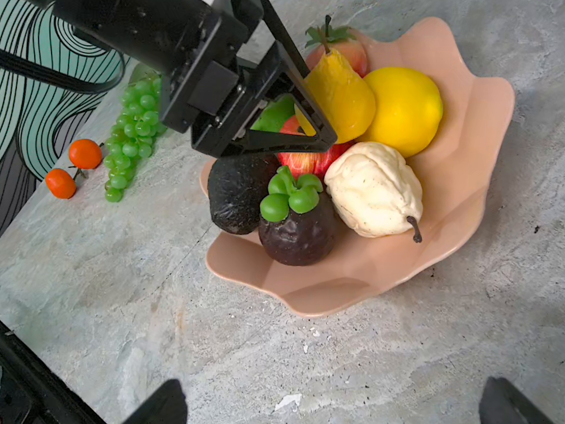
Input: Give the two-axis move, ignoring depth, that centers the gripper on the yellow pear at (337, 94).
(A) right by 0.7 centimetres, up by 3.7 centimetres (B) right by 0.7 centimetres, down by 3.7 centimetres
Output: A
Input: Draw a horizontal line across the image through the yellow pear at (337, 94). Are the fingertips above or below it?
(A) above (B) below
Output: B
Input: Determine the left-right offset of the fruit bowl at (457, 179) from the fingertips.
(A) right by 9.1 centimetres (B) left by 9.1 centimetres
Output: A
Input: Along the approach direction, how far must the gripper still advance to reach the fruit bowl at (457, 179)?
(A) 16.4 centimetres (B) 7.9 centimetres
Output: A
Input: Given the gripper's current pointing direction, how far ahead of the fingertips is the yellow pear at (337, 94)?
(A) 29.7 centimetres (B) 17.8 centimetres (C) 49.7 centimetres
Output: B
